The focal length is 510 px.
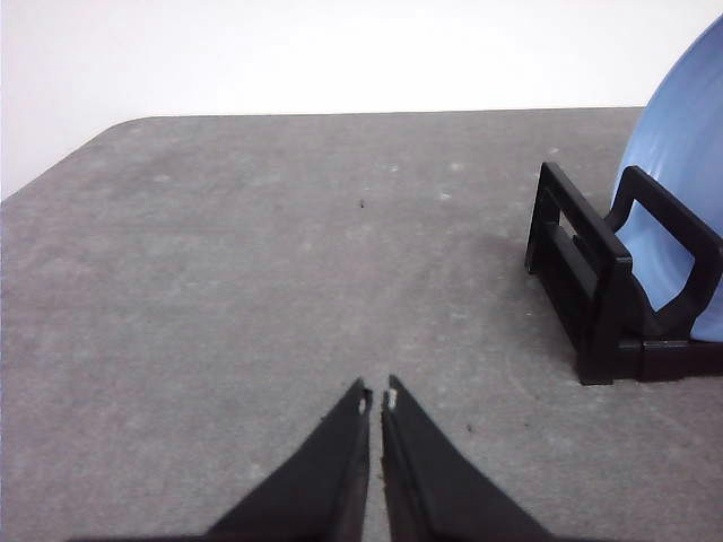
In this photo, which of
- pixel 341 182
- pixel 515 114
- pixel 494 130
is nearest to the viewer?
pixel 341 182

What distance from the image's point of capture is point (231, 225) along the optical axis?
1.453ft

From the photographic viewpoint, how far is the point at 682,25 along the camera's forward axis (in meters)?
0.631

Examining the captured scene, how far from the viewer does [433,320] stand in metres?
0.326

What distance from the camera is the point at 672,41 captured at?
642 millimetres

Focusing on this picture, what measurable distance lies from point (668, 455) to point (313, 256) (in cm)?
25.9

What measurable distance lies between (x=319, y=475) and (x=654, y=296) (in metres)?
0.277

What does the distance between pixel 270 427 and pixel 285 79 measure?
54.8 centimetres

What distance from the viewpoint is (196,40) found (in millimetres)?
665

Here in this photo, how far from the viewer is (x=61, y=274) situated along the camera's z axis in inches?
15.17

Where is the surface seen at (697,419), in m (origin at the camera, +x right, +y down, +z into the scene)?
(0.158, 0.074, 0.254)

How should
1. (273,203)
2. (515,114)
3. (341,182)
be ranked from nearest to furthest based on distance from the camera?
1. (273,203)
2. (341,182)
3. (515,114)

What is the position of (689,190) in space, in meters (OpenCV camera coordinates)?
(0.202, -0.051, 0.332)

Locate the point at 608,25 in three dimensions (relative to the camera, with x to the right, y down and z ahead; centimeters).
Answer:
(28.6, -30.2, 63.6)

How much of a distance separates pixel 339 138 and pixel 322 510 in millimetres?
585

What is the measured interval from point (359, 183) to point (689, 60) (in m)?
0.285

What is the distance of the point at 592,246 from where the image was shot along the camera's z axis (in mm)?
261

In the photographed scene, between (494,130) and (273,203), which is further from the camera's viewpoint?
(494,130)

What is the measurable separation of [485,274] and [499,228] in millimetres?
72

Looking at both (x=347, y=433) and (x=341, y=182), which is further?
(x=341, y=182)

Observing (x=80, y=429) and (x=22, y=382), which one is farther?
(x=22, y=382)

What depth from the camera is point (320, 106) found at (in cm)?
70.4

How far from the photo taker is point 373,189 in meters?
0.496
